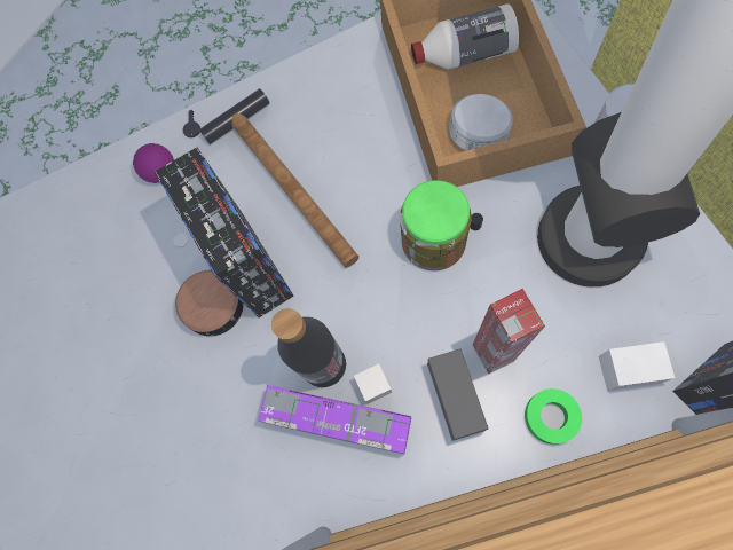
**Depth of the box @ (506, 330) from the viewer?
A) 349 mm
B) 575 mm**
B)

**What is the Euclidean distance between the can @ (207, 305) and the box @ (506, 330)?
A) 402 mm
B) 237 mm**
A)

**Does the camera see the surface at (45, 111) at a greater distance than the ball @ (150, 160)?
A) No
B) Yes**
B)

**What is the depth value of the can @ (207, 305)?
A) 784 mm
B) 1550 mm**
A)

